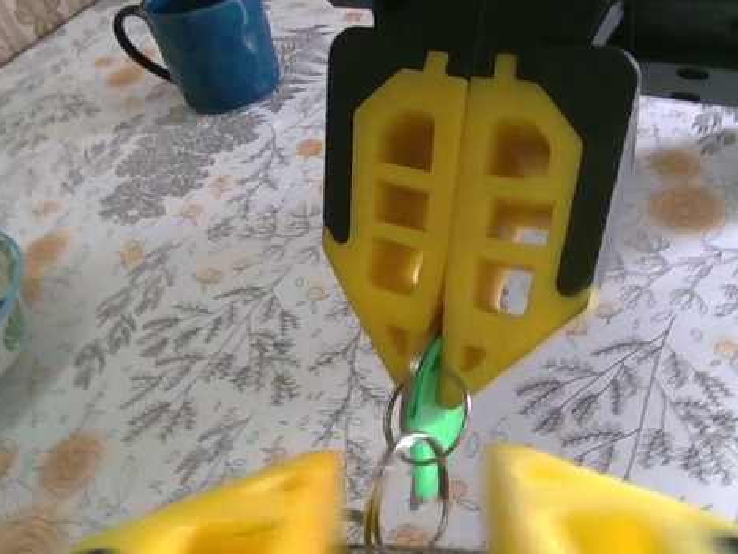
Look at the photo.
Estimate how far from the lens point (x=133, y=49) is. Report lengths in cm. No need to be exact.
Answer:
around 50 cm
What depth does the camera see point (x=585, y=205) at? Report lengths in cm. No need to be exact.
Answer:
around 9 cm
How far away does point (x=2, y=196) sit from the point where this was shot? Report lengths in cm. No need to be exact.
Answer:
around 47 cm
is point (x=65, y=89) more distant from the lens than point (x=330, y=209)
Return a boolean.
Answer:
true
From this vantage point, how far off is point (x=669, y=318)? Report lengths in cm. No need to be exact.
Answer:
around 28 cm
